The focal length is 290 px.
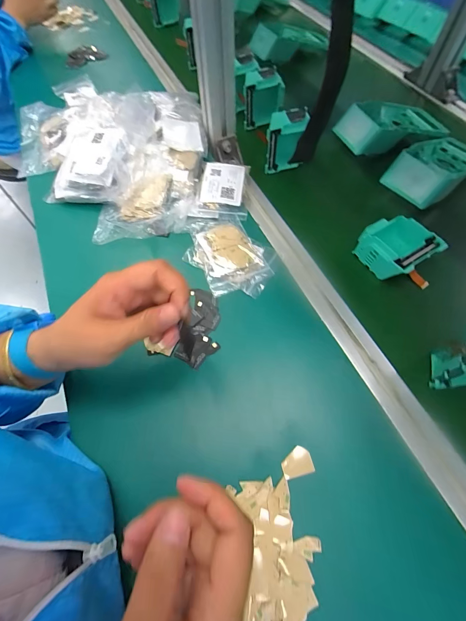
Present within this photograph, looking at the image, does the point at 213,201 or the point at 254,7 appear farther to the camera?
the point at 254,7

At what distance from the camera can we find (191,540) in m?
0.170

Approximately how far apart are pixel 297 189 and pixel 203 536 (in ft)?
1.545

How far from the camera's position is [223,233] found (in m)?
0.382

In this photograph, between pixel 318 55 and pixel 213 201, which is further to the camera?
pixel 318 55

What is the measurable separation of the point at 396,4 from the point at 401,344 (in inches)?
30.59

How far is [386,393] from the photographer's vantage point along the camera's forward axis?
1.007ft

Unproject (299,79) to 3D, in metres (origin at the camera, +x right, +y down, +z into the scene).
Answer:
(0.144, -0.497, 0.625)

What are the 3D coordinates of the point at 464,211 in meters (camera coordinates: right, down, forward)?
(0.370, -0.158, 0.464)

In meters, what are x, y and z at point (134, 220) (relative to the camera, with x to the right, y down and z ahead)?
(-0.143, -0.132, 0.423)

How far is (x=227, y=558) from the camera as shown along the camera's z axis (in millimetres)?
148

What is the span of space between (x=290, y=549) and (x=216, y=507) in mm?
139

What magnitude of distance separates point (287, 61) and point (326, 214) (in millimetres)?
439

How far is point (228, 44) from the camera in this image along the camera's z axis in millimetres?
371

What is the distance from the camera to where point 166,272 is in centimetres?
21.4

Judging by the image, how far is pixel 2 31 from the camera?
2.132 ft

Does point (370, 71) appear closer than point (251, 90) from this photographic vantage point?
No

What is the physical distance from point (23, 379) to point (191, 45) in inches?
28.42

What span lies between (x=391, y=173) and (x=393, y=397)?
0.315 meters

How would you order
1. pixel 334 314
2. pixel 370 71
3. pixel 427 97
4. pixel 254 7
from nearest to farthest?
pixel 334 314 → pixel 427 97 → pixel 370 71 → pixel 254 7

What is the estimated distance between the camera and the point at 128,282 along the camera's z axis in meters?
0.216

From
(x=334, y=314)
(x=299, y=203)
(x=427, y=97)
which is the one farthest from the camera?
(x=427, y=97)

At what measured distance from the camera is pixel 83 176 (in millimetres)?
426
